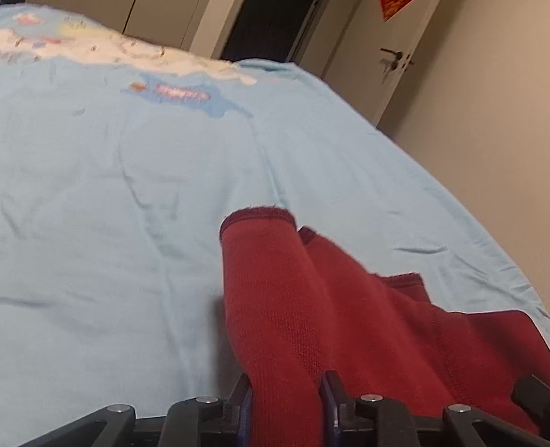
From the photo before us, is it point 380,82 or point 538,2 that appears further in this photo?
point 380,82

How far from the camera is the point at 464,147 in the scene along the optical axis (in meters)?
1.953

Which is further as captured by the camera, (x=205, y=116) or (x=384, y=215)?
(x=205, y=116)

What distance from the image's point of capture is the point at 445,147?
2.101 metres

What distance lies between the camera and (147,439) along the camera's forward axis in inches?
3.41

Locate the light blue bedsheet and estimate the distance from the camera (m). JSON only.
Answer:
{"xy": [39, 235], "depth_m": 0.249}

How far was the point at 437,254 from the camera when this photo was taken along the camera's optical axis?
48.2 cm

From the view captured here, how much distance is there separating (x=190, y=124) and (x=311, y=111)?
1.525 feet

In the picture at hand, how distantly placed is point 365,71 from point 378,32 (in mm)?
287

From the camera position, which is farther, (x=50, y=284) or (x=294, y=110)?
(x=294, y=110)

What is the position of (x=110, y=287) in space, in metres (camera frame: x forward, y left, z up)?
(0.236, 0.102, -0.037)

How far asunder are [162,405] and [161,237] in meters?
0.145

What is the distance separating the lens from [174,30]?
2.446m

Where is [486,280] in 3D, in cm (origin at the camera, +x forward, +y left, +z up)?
(45.6, -26.3, -6.4)

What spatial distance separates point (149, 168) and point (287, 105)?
620mm

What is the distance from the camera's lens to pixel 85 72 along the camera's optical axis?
0.679 meters

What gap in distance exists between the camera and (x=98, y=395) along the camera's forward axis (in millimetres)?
171

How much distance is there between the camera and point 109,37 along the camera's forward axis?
120.9 centimetres
